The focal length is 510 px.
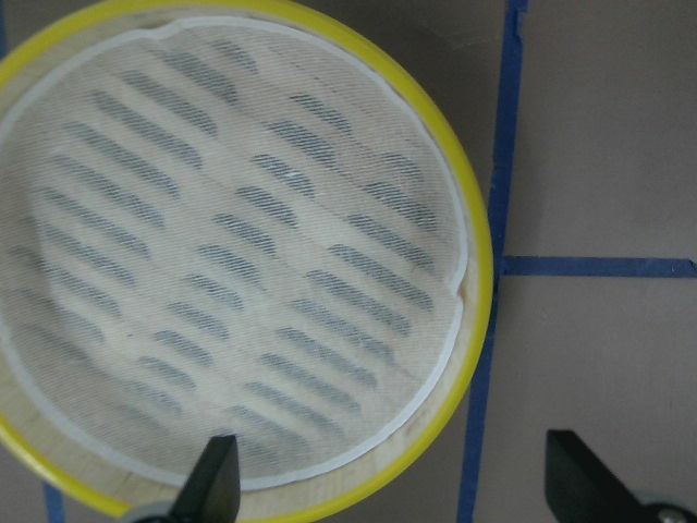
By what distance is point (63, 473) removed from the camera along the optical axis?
218 mm

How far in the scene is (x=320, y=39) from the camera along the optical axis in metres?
0.189

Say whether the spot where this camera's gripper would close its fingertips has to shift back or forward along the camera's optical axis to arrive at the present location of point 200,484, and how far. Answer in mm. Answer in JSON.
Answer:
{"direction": "back", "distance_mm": 42}

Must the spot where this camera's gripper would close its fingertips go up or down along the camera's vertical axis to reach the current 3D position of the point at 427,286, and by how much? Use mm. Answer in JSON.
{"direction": "up", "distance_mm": 46}

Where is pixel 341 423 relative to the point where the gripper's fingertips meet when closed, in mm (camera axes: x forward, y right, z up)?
(87, -16, -21)

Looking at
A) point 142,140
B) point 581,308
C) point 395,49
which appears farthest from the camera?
point 581,308

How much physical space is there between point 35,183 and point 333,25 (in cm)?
14.3

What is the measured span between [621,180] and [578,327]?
7.8 cm

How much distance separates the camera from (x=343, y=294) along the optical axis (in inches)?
9.17

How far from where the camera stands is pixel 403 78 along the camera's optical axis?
0.179 meters

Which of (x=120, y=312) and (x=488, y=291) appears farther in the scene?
(x=120, y=312)

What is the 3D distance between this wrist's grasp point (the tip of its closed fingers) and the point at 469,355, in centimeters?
6.4

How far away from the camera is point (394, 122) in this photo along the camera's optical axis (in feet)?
0.676

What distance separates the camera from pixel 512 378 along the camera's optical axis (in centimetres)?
27.5

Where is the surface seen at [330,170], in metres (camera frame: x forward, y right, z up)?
(0.218, -0.009, 0.039)

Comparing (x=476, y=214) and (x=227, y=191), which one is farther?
(x=227, y=191)

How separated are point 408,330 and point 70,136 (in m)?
0.169

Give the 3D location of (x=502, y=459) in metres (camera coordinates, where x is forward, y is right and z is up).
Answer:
(0.286, 0.086, -0.112)

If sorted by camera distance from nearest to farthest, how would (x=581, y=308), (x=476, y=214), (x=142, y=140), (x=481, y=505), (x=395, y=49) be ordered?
(x=476, y=214) → (x=142, y=140) → (x=395, y=49) → (x=581, y=308) → (x=481, y=505)

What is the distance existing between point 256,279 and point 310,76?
0.091m

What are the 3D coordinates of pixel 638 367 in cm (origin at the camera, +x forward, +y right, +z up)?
(27.4, 15.6, -5.7)

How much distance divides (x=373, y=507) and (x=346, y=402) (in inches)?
3.55

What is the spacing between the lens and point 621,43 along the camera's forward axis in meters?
0.233

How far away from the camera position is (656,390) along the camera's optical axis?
10.91 inches

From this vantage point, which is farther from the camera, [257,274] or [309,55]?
[257,274]

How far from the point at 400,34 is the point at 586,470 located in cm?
19.2

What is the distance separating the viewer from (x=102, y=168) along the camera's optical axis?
21.6cm
